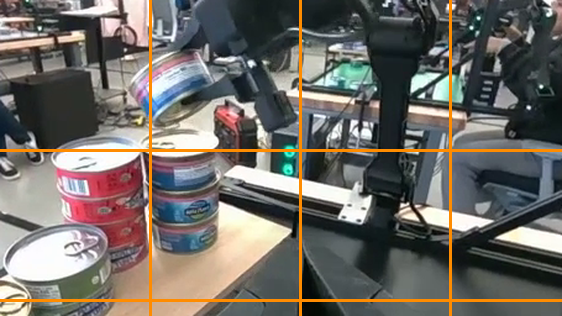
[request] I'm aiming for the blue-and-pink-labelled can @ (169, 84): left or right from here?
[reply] Left
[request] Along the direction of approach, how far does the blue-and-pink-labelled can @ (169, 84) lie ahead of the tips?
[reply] ~29.5 cm
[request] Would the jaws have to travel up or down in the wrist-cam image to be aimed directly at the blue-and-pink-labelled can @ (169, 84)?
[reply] Up
